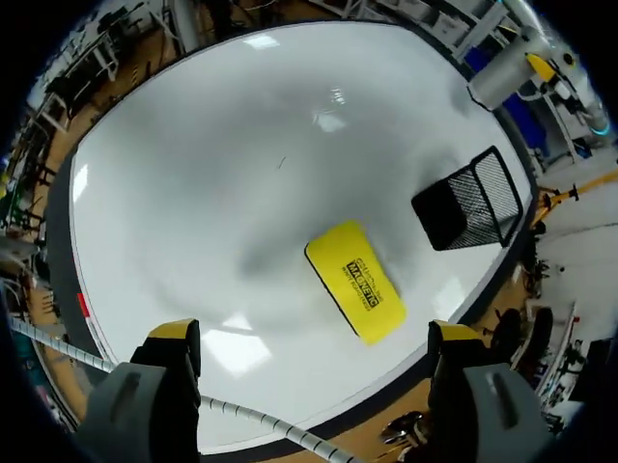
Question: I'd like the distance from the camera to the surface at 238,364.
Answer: 6 inches

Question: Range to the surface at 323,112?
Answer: 8 inches

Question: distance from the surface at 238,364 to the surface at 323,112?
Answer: 12 inches

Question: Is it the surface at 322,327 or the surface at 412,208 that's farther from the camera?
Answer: The surface at 412,208

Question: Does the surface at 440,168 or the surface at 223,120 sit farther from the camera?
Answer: The surface at 440,168

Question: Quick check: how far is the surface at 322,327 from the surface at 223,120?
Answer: 10 inches

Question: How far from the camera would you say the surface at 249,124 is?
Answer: 8 inches

